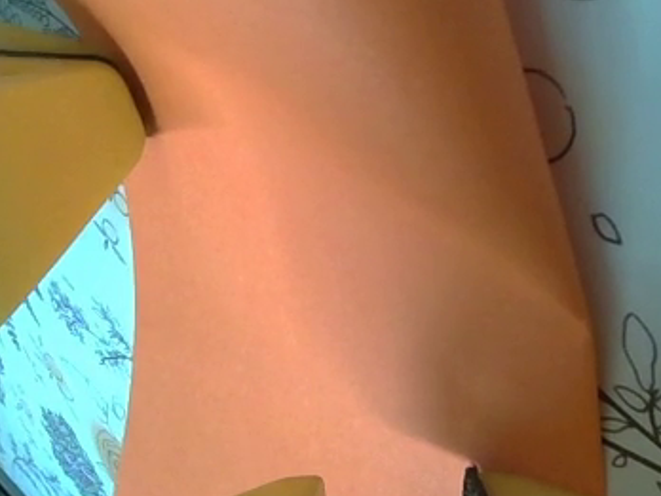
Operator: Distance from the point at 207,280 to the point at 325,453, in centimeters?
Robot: About 3.4 cm
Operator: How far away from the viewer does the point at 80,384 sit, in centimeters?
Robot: About 22.6 cm
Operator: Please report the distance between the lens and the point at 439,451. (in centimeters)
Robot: About 9.6 cm
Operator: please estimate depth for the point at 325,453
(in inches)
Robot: About 4.7 in
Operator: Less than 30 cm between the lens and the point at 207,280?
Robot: Yes
